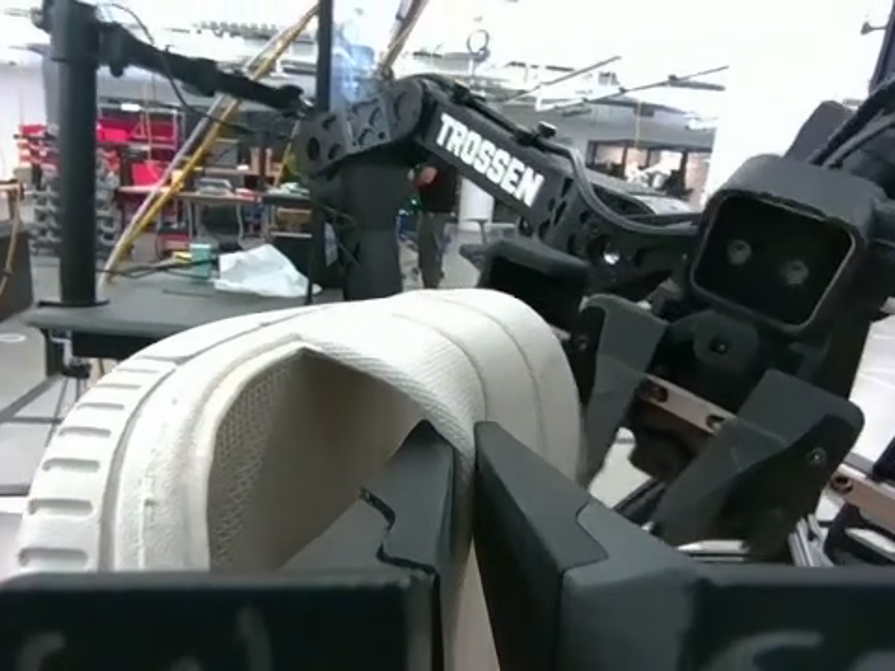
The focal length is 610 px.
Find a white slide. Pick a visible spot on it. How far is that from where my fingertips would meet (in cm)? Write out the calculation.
Where the fingertips would meet: at (456, 446), depth: about 11.0 cm
White slide: at (222, 444), depth: about 9.3 cm
Ahead = object depth - fingertip depth = 9.3 - 11.0 = -1.7 cm
Right of the fingertips: about -3.8 cm
Down from the fingertips: about -0.3 cm
Distance = sqrt(ahead^2 + right^2 + down^2) = sqrt((-1.7)^2 + (-3.8)^2 + (-0.3)^2) = 4.2 cm
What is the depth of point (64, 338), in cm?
86.4
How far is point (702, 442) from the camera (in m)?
0.21
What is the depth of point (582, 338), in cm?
22.9
